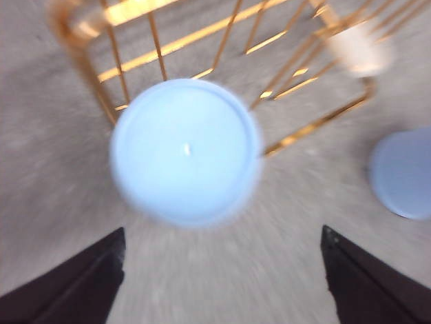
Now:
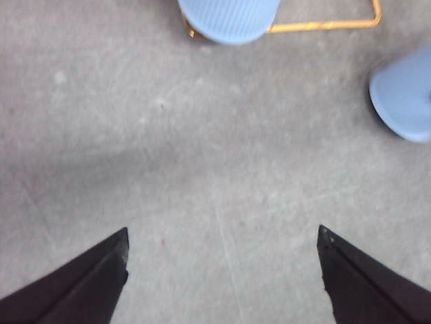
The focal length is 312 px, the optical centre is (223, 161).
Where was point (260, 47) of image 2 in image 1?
hidden
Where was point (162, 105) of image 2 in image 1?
[159, 299]
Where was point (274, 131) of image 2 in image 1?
[286, 276]
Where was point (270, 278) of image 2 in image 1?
out of view
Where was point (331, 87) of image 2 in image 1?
[336, 196]
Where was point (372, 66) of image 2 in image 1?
[377, 150]
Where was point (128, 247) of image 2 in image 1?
on the gripper
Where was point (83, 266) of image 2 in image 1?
on the gripper
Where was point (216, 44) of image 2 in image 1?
hidden
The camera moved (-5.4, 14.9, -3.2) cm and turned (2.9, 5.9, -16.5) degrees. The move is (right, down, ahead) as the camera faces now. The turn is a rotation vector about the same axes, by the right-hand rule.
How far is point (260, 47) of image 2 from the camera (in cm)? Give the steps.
In image 1: hidden, so can't triangulate
Depth by eye ≈ 31.0 cm
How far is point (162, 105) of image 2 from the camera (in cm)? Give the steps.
In image 1: (159, 299)
Lens distortion: small
Without the rotation = (159, 299) rotated by (-2.9, -5.9, 16.5) degrees = (82, 293)
Shift in y = 293 - 105 = 188 px
Pixels from centre = 293 - 161 = 132 px
Depth = (focal length · move down - pixels from centre · move ahead) / shift = (312 · 14.9 - 132 · (-3.2)) / 188 = (4648.8 - (-422.4)) / 188 = 5071.2 / 188 = 27.0 cm
